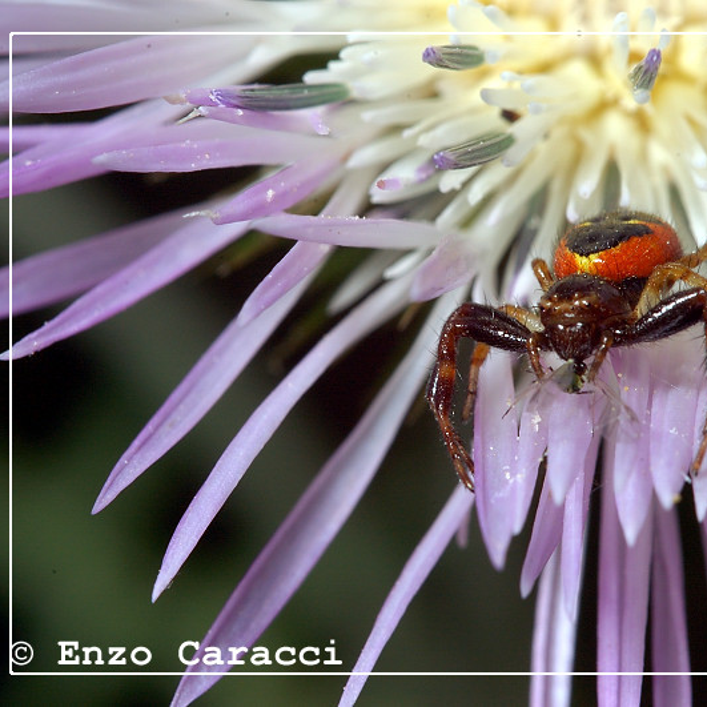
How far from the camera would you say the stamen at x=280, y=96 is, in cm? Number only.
5.4
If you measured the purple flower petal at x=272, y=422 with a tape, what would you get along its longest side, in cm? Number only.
1.3
